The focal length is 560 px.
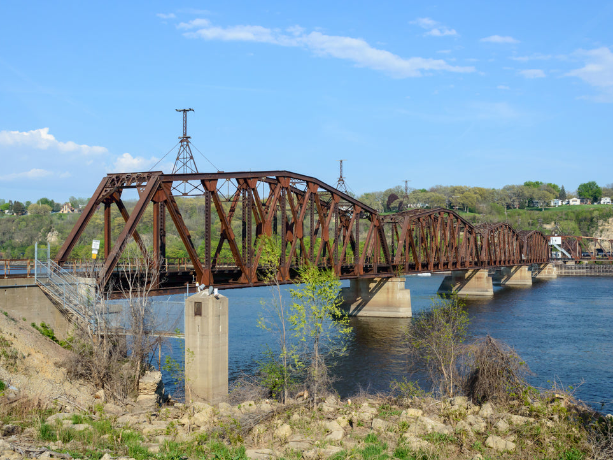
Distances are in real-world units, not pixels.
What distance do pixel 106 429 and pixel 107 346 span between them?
700 cm

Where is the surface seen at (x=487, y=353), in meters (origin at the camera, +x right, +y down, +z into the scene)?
(8.67, 5.91, 26.76)

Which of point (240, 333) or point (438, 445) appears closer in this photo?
point (438, 445)

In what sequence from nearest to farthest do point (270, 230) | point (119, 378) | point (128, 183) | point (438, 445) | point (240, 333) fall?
point (438, 445) < point (119, 378) < point (128, 183) < point (270, 230) < point (240, 333)

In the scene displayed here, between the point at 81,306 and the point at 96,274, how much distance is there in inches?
157

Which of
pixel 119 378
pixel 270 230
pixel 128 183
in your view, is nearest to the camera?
pixel 119 378

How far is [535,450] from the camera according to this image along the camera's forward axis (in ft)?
65.8

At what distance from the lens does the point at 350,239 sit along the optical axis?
6939 cm

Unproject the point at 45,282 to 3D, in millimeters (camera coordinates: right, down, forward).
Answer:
(-13721, 2764, 29572)

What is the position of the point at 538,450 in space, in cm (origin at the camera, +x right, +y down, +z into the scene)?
(826, 784, 1987)

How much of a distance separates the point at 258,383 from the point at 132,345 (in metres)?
7.98

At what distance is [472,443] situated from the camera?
20628mm

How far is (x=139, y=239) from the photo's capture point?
34.7 meters

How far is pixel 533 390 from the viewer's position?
82.7ft

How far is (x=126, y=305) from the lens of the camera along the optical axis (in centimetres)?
3326

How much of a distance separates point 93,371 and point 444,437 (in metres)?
16.2

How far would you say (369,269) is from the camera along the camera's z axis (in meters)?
74.7

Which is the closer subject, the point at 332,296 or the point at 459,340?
the point at 332,296

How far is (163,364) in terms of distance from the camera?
36717 mm

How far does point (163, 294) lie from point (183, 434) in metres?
14.8

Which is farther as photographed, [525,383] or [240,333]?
[240,333]

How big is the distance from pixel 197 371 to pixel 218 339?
199 cm

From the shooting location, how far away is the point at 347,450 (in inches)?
775
